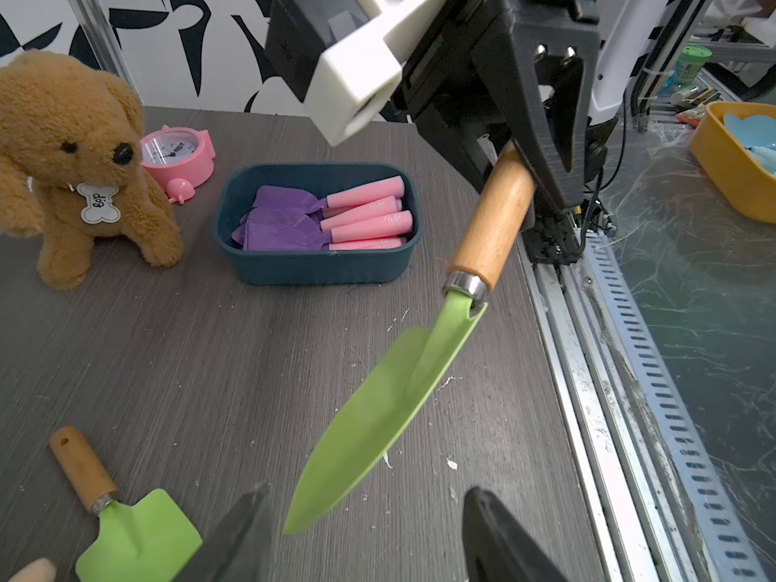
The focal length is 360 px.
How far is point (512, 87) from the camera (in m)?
0.146
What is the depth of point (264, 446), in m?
0.330
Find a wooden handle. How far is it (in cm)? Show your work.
Position in the image: (506, 197)
Edge pixels: (477, 205), (520, 224)
Size in pixels = sqrt((520 - 477)^2 + (224 - 205)^2) = 47 px
Physical size ≈ 2.0 cm
Distance from the camera = focal length * physical size / size in pixels = 360 * 2.0 / 47 = 15.3 cm
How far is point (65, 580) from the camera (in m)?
0.273
